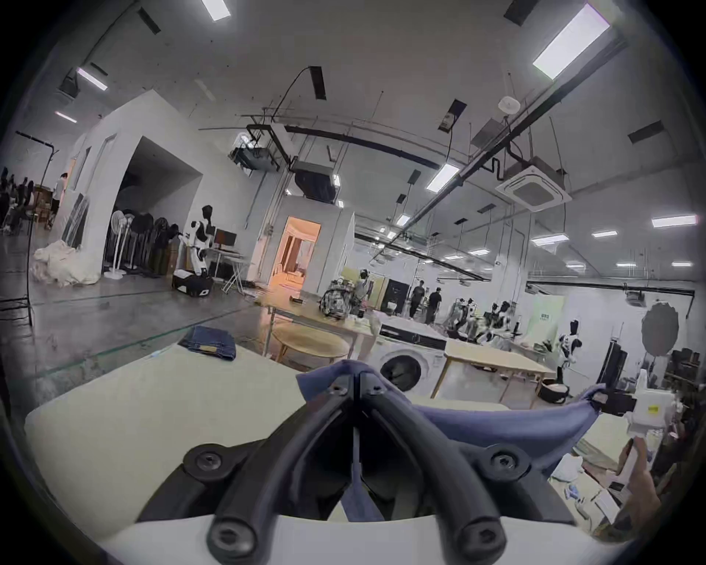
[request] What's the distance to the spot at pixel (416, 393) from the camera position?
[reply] 158.1 cm
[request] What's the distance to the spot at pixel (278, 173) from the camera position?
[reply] 565.2 cm
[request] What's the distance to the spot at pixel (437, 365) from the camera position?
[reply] 155.3 cm
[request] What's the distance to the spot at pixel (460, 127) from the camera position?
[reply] 373.9 cm
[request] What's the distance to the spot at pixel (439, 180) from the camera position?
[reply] 364.9 cm
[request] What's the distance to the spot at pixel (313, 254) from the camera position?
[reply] 644.6 cm
